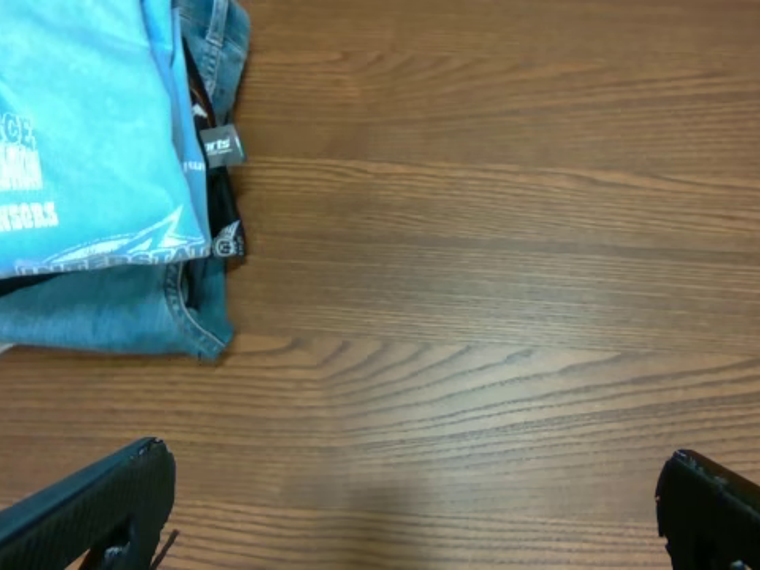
### What distance is the jeans at pixel (135, 309) from the camera at?
approx. 34.4 cm

### How much space is there between your fingertips and the T-shirt at pixel (49, 187)?
approx. 28.3 cm

### Should the hand be moved left or right to match up with the jeans at pixel (135, 309)?
left

